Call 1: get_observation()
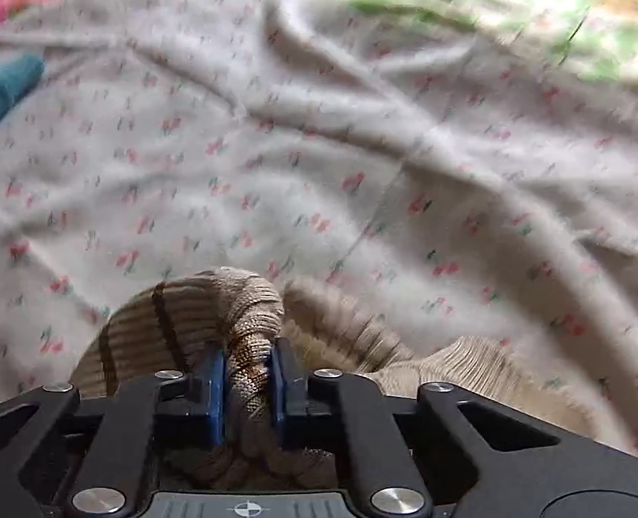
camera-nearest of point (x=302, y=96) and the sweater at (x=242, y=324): the sweater at (x=242, y=324)
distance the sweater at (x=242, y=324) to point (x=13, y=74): 16 inches
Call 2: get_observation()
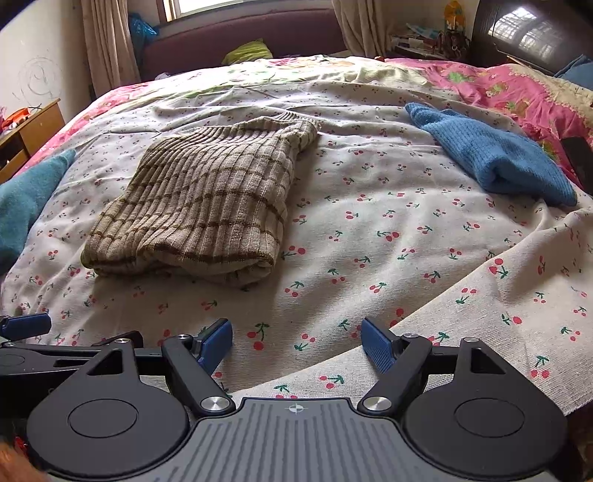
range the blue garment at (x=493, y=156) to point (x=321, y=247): 8 inches
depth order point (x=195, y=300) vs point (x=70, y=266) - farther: point (x=70, y=266)
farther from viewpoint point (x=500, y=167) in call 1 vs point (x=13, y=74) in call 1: point (x=13, y=74) in call 1
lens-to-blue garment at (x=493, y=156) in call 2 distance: 9 inches
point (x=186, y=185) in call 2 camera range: 9 inches
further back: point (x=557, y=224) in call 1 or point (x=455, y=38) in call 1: point (x=455, y=38) in call 1
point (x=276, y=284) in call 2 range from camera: 7 inches
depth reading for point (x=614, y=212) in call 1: 12 inches
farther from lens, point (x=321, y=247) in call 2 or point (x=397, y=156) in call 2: point (x=397, y=156) in call 2
